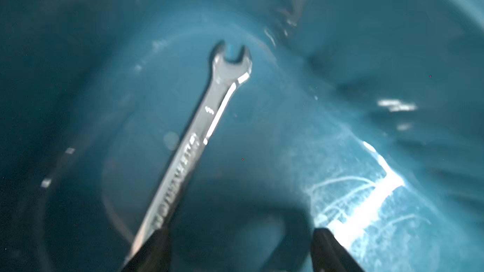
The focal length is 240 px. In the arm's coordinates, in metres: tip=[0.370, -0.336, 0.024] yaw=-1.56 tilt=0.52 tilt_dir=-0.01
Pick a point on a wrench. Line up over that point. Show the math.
Wrench: at (231, 74)
Going straight down, the gripper lands at: (244, 238)
Gap right in the image: about -0.004 m
Gap up in the image: about 0.062 m
Image right, in the arm's axes = (cos(yaw), sin(yaw)) = (cos(-1.56), sin(-1.56)) = (0.011, -1.000)
Image up, in the arm's axes = (-sin(yaw), cos(yaw)) = (1.000, 0.011)
Move = gap right * image right + gap up * image up = -0.004 * (0.011, -1.000) + 0.062 * (1.000, 0.011) = (0.062, 0.005) m
New position = tip + move = (0.370, -0.336) + (0.062, 0.005) = (0.432, -0.331) m
Distance to move = sqrt(0.062^2 + 0.005^2) = 0.062 m
Lined up before the move (within 0.02 m)? 0.062 >= 0.02, so no
